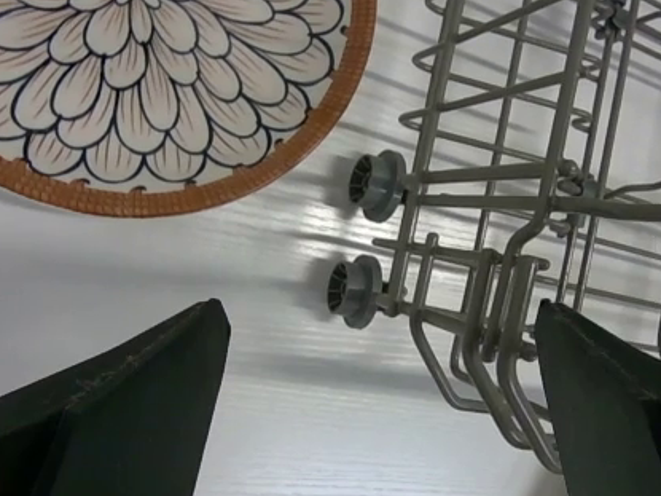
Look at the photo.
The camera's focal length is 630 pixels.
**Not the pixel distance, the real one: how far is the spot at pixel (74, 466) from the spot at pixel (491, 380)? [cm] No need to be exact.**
~14 centimetres

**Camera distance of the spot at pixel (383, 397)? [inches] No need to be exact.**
Somewhere near 13 inches.

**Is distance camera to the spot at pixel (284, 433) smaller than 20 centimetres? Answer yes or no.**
no

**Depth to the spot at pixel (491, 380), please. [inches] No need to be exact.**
8 inches from the camera.

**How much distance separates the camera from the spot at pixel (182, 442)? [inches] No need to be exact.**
5 inches from the camera.

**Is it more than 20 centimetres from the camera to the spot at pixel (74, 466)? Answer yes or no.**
no

